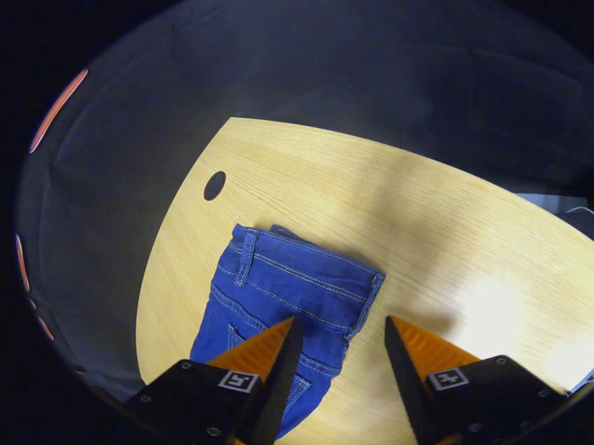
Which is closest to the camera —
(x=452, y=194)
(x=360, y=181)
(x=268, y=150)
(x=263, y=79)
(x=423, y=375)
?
(x=423, y=375)

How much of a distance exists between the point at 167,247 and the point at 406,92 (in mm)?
689

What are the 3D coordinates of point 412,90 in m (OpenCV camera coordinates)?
(0.277, -0.402, 0.413)

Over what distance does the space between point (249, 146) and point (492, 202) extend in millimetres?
339

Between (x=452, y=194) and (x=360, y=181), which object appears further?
(x=360, y=181)

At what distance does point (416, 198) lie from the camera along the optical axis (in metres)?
0.177

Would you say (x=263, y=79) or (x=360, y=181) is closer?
(x=360, y=181)

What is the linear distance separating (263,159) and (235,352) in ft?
0.894

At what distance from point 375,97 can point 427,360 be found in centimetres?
63.4

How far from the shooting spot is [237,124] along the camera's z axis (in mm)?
387

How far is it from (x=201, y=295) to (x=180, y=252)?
0.102 m

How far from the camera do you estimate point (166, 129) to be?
0.320 m

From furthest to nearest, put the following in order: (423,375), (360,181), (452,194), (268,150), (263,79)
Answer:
(263,79) → (268,150) → (360,181) → (452,194) → (423,375)

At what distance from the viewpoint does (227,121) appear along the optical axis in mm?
417

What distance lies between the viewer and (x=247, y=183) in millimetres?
296

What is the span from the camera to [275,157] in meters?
0.289

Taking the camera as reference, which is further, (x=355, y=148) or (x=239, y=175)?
(x=239, y=175)

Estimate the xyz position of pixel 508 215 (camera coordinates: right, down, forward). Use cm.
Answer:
(18.2, -0.9, 12.5)

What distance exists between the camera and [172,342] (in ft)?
0.997

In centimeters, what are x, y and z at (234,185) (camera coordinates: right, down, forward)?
(-9.3, -6.2, 31.0)

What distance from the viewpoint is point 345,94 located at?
1.563 feet

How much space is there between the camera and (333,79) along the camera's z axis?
43.2cm

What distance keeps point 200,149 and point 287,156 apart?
244 millimetres
